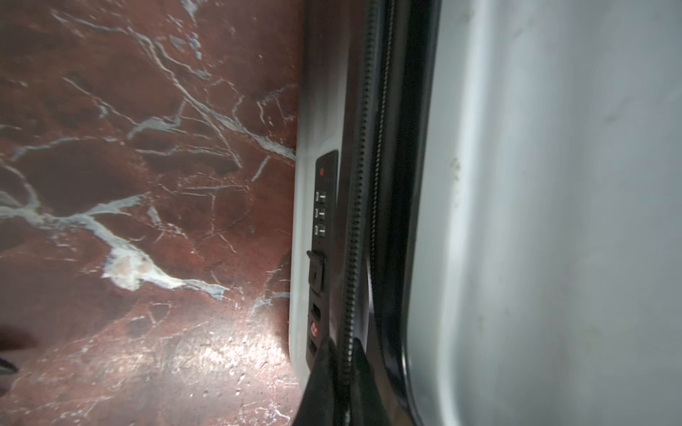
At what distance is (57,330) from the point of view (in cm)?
12.6

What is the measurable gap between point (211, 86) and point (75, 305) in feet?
0.466

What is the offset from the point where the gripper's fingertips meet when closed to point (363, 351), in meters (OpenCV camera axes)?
(0.007, -0.011, -0.024)

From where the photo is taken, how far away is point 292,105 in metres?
0.186

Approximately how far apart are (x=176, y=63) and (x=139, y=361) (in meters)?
0.173

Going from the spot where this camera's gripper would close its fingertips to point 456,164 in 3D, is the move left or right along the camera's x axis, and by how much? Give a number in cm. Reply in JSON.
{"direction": "right", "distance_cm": 3.1}

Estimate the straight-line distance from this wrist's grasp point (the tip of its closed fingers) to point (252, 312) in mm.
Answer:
103

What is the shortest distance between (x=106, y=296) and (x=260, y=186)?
10.6 cm

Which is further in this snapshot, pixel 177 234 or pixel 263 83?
pixel 263 83

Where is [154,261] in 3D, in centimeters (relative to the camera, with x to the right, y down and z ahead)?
(-11.4, 2.9, 14.6)

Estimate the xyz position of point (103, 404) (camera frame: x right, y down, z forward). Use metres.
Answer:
(-0.135, 0.103, 0.136)

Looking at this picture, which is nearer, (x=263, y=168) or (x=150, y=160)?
(x=150, y=160)

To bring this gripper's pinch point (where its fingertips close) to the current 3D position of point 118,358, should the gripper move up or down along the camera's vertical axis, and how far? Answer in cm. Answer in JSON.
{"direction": "down", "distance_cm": 2.9}

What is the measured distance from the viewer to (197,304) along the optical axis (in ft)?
0.517

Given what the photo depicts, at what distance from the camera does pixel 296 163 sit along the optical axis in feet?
0.611

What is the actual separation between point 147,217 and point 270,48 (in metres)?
0.137

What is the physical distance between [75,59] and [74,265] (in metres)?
0.103

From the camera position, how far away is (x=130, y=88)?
13.9 centimetres

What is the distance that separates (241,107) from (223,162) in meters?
0.039

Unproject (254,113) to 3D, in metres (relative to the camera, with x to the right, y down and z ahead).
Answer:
(-0.062, -0.067, 0.172)

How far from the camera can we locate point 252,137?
172 mm

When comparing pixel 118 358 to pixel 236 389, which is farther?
pixel 236 389

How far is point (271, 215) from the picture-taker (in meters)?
0.180

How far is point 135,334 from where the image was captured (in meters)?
0.142

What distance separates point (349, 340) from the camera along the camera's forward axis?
7.0 cm
